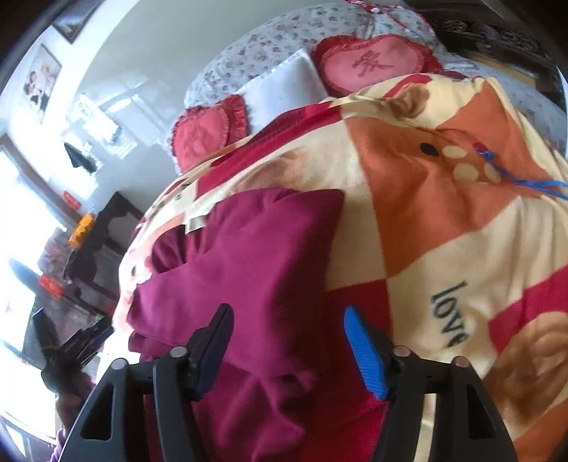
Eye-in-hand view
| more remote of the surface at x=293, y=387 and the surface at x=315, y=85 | surface at x=315, y=85 |
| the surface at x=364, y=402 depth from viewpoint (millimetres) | 124 |
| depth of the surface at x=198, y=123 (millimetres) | 692 |
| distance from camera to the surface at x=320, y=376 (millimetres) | 140 |
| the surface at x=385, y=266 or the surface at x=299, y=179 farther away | surface at x=299, y=179 |
